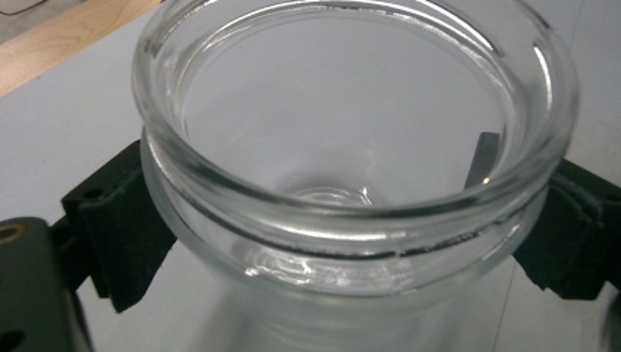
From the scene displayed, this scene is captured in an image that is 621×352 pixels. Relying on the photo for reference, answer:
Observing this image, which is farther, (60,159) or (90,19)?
(90,19)

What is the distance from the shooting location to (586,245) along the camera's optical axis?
0.064 meters

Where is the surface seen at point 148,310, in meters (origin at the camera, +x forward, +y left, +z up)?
(0.130, 0.067, -0.055)

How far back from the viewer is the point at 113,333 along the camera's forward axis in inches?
4.91

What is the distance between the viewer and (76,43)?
25.6 centimetres

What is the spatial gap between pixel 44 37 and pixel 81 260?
0.959 ft

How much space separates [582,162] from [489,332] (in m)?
0.114

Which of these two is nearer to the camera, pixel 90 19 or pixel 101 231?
pixel 101 231

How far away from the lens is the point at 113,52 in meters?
0.222

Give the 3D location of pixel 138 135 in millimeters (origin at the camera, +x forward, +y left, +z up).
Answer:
(179, 98, 23)

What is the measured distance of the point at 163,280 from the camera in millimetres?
136

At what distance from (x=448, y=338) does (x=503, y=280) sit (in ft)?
0.120

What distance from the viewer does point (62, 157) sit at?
171mm

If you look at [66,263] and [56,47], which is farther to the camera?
[56,47]

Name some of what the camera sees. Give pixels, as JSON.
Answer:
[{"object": "jar", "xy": [352, 147]}]

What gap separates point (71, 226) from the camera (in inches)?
2.61

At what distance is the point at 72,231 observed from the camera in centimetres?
6.7
